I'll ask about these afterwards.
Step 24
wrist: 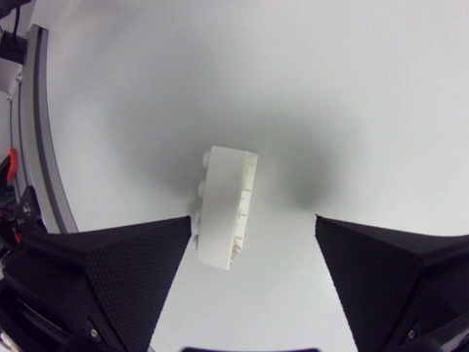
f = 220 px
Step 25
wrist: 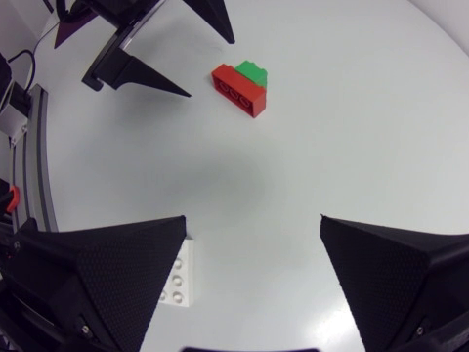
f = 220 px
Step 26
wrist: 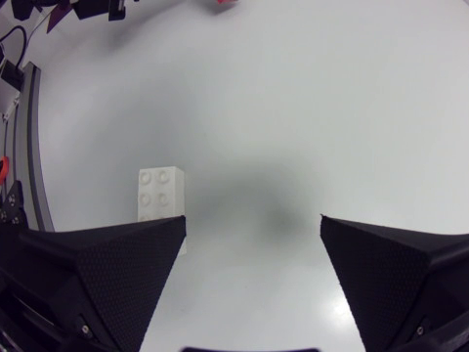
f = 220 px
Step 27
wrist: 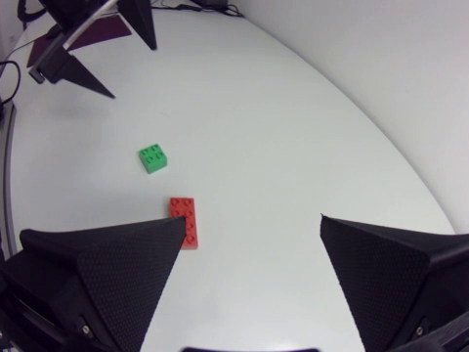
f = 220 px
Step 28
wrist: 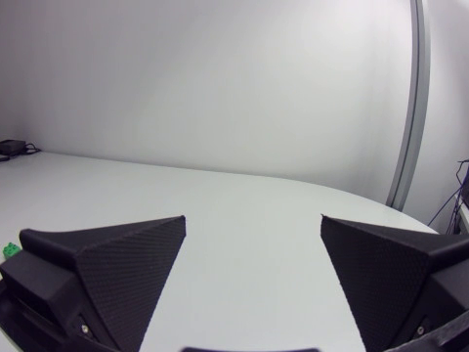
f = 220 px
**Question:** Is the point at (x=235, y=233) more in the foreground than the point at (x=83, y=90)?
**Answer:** Yes

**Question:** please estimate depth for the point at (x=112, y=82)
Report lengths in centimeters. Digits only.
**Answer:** 71.8

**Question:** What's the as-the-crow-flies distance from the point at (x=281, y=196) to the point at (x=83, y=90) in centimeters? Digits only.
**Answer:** 87.9

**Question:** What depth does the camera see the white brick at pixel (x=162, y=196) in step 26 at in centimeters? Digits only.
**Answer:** 15.2

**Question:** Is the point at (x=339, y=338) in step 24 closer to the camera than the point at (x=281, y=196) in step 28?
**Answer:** Yes

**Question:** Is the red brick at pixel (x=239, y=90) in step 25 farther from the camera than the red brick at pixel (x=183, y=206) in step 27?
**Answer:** No

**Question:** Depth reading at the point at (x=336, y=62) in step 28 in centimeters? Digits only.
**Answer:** 67.2

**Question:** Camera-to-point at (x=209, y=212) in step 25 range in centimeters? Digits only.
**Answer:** 21.2

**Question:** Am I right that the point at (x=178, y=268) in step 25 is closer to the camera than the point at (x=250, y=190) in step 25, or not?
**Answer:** Yes

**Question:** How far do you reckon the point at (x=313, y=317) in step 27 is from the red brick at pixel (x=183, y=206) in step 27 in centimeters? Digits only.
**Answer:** 22.5

